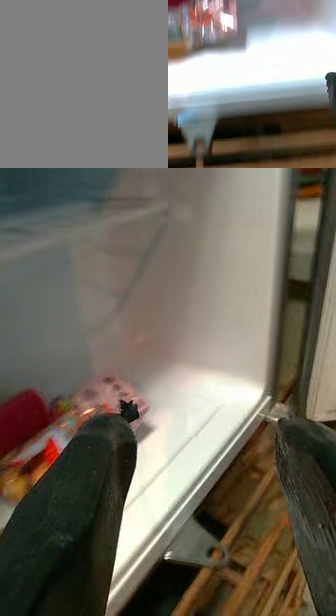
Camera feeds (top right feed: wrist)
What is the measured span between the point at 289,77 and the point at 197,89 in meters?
0.097

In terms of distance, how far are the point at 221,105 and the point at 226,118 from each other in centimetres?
1.8

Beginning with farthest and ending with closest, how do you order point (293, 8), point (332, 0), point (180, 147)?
point (293, 8), point (332, 0), point (180, 147)

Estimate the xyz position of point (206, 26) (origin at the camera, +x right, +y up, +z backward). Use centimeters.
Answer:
(-5.2, 6.5, -30.5)

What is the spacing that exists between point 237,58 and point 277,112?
0.074 m

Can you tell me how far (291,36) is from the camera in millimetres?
356

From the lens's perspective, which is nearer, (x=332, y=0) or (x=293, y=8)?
(x=332, y=0)

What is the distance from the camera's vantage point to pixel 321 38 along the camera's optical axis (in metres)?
0.347

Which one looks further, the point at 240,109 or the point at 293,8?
the point at 293,8

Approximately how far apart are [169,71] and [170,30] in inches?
1.79

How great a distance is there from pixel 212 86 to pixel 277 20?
15.8 cm

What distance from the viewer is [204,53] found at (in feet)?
1.049

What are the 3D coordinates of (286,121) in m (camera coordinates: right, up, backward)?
(0.036, -0.040, -0.315)

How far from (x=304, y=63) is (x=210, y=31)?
110mm

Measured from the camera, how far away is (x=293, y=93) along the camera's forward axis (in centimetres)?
29.3

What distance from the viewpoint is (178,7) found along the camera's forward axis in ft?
1.018

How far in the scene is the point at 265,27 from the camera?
0.375 metres

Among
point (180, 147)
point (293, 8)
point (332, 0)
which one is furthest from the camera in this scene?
point (293, 8)

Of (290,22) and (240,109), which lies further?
(290,22)

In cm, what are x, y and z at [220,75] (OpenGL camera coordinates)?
(-3.4, 1.0, -29.6)

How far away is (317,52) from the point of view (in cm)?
32.8

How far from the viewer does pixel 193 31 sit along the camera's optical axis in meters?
0.299

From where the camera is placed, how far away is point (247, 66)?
31.0 cm
